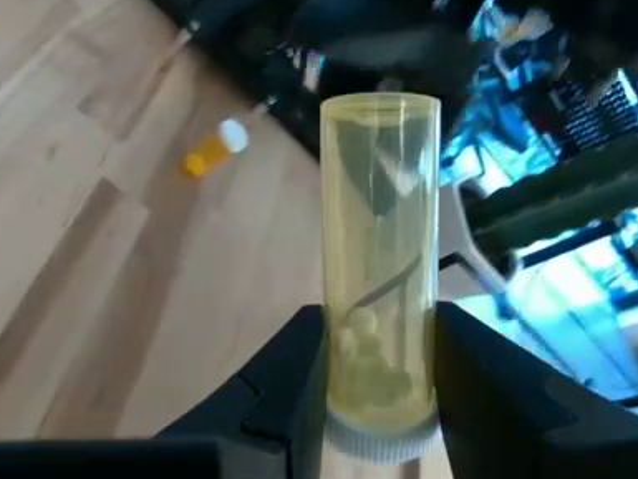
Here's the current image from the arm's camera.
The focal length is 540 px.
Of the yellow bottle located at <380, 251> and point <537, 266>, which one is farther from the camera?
Point <537, 266>
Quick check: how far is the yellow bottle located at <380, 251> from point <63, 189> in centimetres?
33.6 centimetres
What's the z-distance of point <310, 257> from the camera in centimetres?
56.3 centimetres
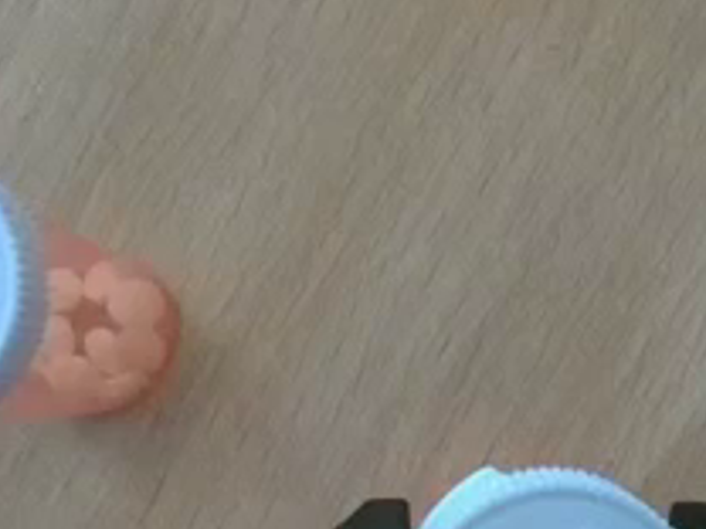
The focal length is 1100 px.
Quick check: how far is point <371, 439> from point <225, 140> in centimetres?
4.5 centimetres
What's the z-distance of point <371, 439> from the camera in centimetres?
14.6 centimetres
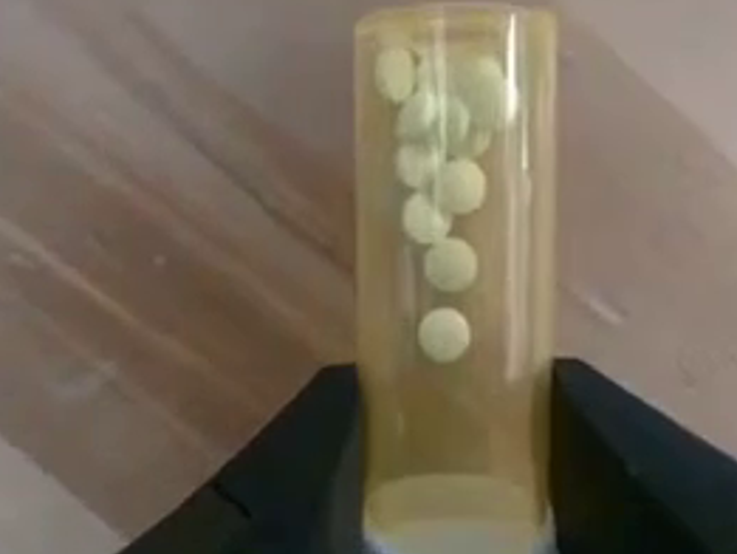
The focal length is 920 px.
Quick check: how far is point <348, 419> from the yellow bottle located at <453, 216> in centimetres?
2.4 centimetres
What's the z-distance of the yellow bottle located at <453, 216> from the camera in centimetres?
9.7 centimetres
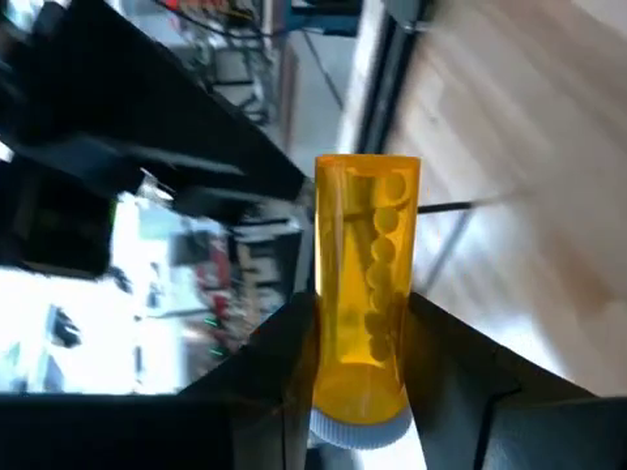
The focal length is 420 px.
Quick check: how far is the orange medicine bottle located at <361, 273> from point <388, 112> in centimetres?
54.1 centimetres
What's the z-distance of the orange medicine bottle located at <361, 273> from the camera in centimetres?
9.5 centimetres
